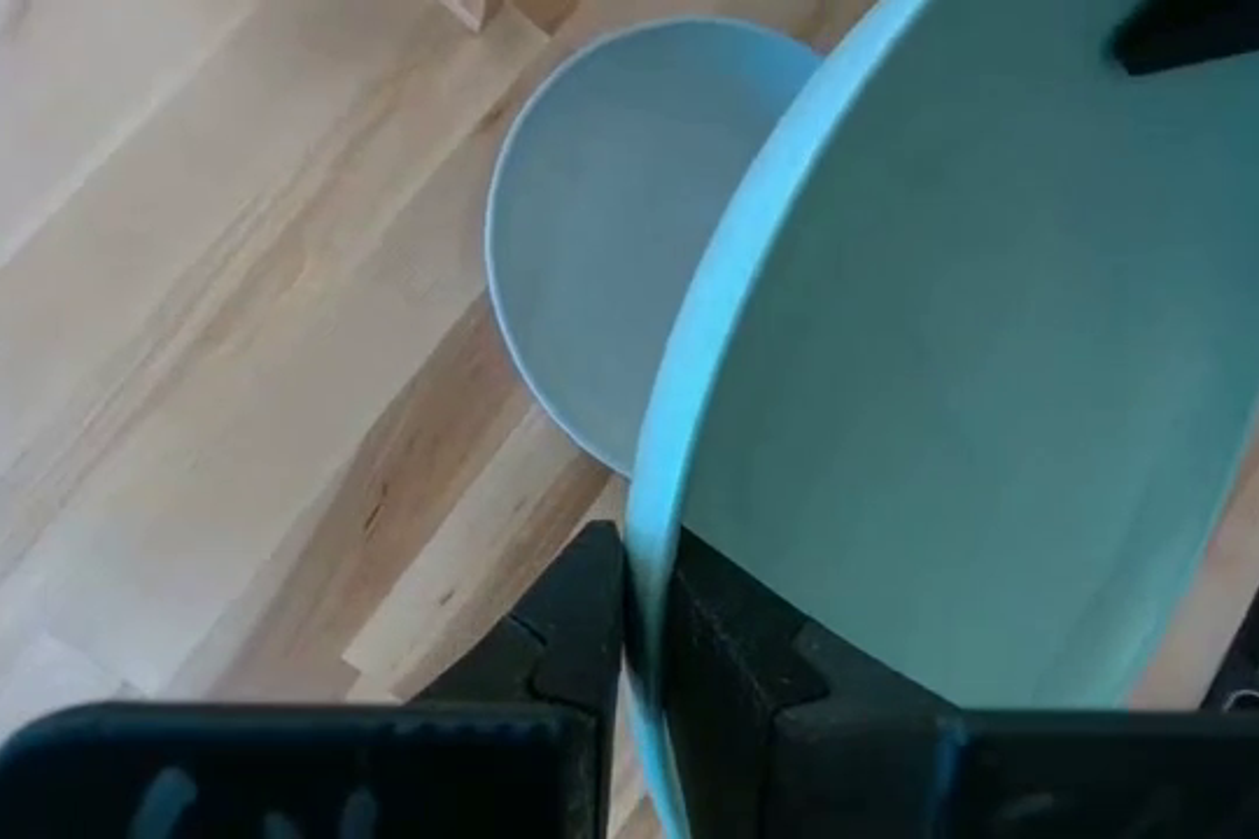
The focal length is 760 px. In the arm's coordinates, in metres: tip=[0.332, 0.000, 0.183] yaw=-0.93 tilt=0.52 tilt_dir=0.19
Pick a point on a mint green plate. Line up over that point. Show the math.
Mint green plate: at (971, 346)
Going straight down, the gripper lands at: (483, 529)
Gap right in the picture: about 0.078 m
Gap up in the picture: about 0.041 m
Picture right, in the arm's axes = (cos(yaw), sin(yaw)) = (cos(-0.93), sin(-0.93)) = (0.598, -0.802)
Picture up, in the arm's axes = (-sin(yaw), cos(yaw)) = (0.802, 0.598)
Move = gap right * picture right + gap up * picture up = 0.078 * (0.598, -0.802) + 0.041 * (0.802, 0.598) = (0.080, -0.038) m
Goal = tip + move = (0.332, 0.000) + (0.080, -0.038) = (0.412, -0.038) m
Distance to move = sqrt(0.080^2 + (-0.038)^2) = 0.089 m
Already lined up (within 0.02 m)? 0.089 >= 0.02, so no
